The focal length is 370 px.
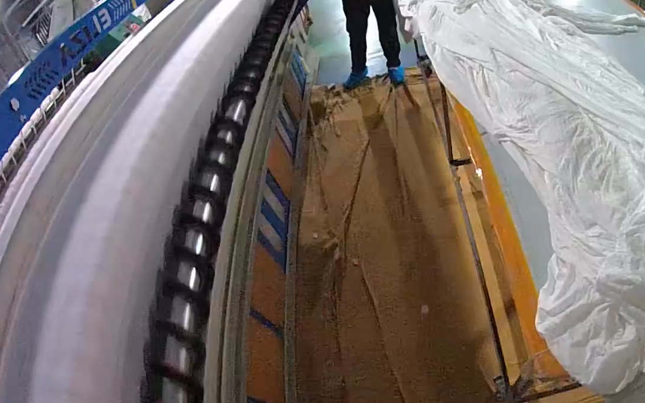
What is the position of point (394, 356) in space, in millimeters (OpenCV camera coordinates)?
(295, 676, 1469)

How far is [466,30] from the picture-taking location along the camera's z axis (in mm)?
1173

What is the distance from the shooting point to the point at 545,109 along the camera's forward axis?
746 millimetres

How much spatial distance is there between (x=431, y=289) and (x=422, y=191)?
2.183 ft

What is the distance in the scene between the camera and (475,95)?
103.0cm

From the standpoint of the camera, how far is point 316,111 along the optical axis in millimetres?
3036

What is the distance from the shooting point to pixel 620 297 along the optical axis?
435 mm

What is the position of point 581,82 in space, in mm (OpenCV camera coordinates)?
(591, -307, 677)

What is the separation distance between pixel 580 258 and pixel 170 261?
919 mm

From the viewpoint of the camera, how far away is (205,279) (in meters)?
0.893

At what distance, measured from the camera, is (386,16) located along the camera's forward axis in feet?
8.999

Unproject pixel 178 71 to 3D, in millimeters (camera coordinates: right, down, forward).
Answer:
(-490, -425, 1087)

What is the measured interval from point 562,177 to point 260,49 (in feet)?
5.186

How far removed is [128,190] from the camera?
77.7 cm

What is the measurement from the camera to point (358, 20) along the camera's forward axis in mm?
2770

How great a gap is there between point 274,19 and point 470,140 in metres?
1.581
